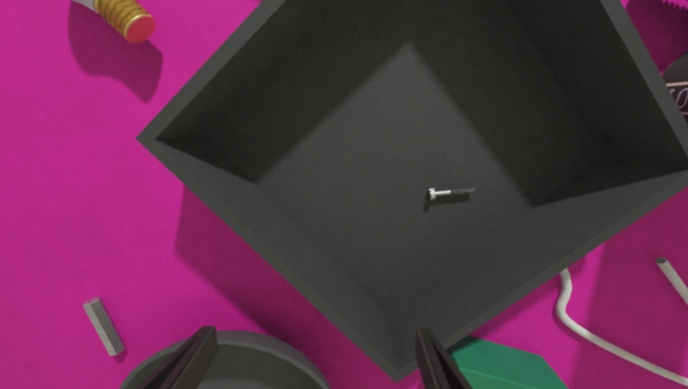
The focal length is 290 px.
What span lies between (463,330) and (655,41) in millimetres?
184

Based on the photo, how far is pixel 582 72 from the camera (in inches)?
5.34

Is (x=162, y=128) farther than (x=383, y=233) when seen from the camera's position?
No

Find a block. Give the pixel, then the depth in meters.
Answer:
(502, 366), 0.180 meters

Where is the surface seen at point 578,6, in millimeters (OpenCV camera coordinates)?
(94, -75, 114)

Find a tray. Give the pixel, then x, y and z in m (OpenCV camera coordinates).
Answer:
(408, 117), at (0.036, -0.043, 0.159)

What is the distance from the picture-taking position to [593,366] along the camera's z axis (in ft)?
0.69

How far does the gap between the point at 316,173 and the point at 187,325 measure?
0.466 ft

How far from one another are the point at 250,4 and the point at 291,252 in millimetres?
129

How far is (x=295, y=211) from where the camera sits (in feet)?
0.57

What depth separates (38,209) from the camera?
175 millimetres

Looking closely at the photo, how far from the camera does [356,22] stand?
0.480 ft

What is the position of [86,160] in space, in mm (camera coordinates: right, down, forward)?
(-151, -20, 167)

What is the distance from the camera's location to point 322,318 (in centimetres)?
19.7

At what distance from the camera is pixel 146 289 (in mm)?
190

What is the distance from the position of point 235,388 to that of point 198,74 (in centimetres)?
21.2

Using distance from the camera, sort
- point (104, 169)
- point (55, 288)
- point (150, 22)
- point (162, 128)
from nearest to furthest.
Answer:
point (162, 128) < point (150, 22) < point (104, 169) < point (55, 288)

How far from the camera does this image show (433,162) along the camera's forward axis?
0.544ft

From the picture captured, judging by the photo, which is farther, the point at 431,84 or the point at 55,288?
the point at 55,288

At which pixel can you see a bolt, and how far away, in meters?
(444, 192), 0.165 meters
